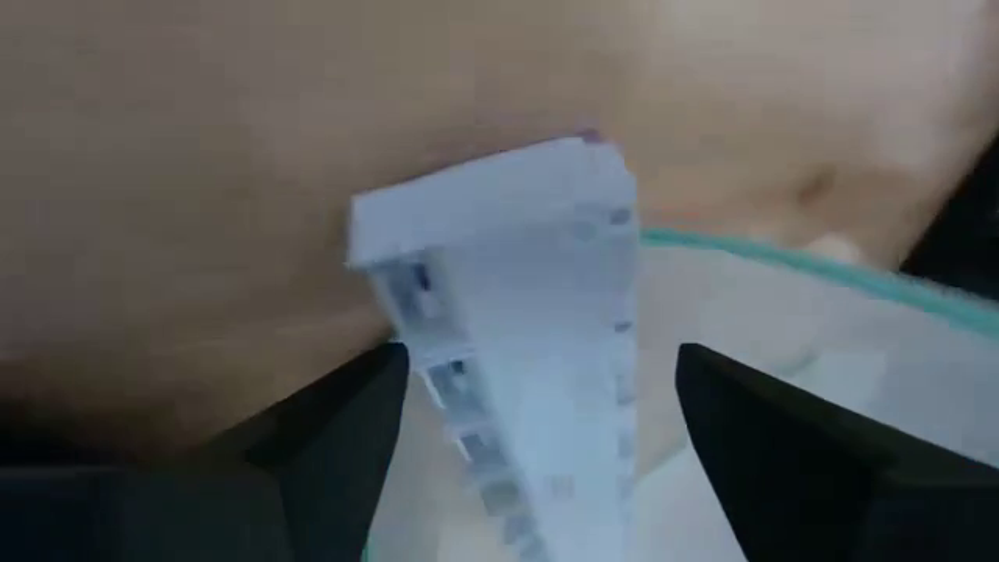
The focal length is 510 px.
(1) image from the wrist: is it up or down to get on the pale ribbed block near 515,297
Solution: Up
